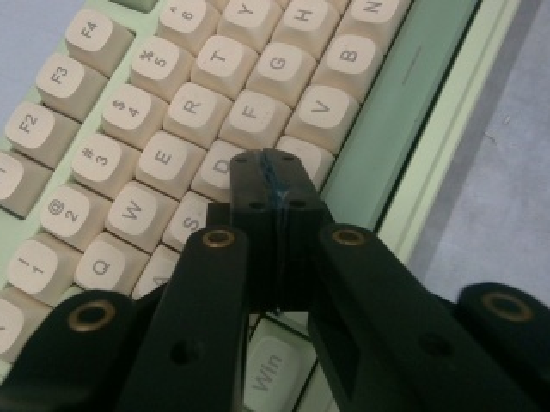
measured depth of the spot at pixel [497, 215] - 12.5 cm
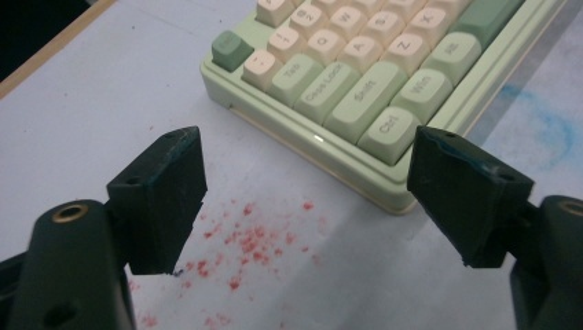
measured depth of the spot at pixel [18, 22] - 122.3 cm
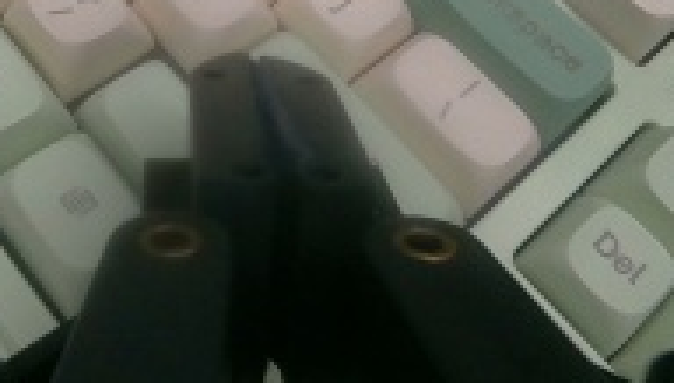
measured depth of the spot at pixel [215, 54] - 11.5 cm
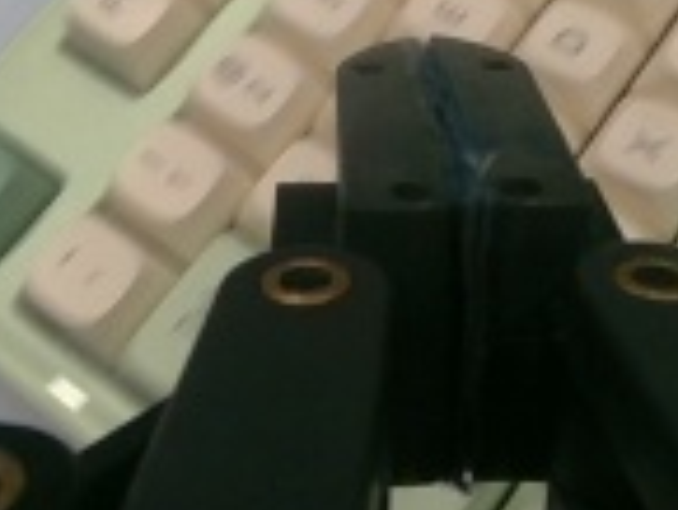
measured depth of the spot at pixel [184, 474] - 6.1 cm
